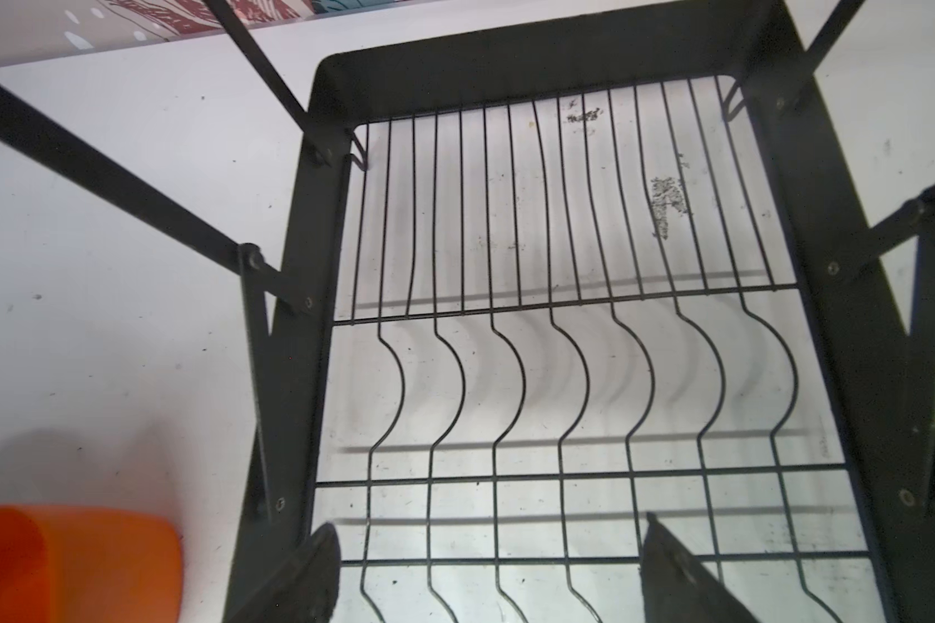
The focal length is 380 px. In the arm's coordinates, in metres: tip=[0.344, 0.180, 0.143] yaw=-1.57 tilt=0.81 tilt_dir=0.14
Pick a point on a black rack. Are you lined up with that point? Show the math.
Black rack: pixel (538, 68)
Spot straight below the gripper: (519, 500)
Gap right in the image ~ 0.022 m
Gap up in the image ~ 0.251 m
Image right, in the arm's axes = (cos(yaw), sin(yaw)) = (cos(-1.57), sin(-1.57)) = (0.001, -1.000)
Image up, in the arm's axes = (-sin(yaw), cos(yaw)) = (1.000, 0.001)
Move = gap right * image right + gap up * image up = 0.022 * (0.001, -1.000) + 0.251 * (1.000, 0.001) = (0.251, -0.022) m
Goal = tip + move = (0.344, 0.180) + (0.251, -0.022) = (0.595, 0.158) m
Distance to move = sqrt(0.251**2 + (-0.022)**2) = 0.252 m
Lined up (within 0.02 m)? 0.252 >= 0.02, so no
